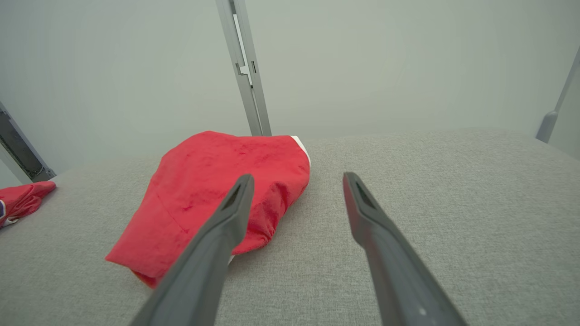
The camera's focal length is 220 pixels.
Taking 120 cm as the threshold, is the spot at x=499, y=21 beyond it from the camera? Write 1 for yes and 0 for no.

0

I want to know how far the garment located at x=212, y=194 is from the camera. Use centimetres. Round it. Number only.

21

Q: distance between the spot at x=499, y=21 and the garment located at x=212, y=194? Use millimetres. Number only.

838

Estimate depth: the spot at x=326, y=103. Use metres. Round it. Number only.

0.73

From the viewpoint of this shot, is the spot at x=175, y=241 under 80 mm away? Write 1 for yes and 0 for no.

0

